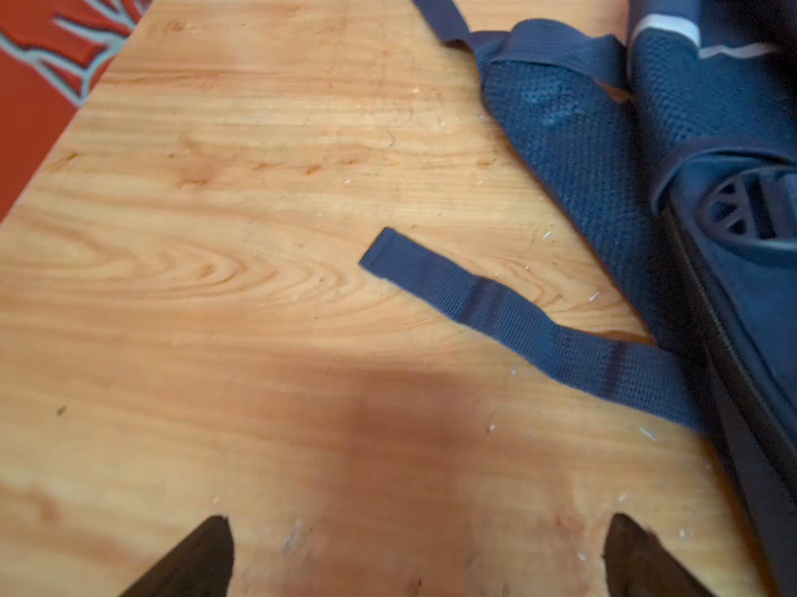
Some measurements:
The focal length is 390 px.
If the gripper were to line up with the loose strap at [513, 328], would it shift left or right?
Easy: right.
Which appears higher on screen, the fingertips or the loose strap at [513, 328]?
In the photo, the loose strap at [513, 328] appears higher than the fingertips.
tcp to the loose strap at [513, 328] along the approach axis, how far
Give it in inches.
3.6 in or so.
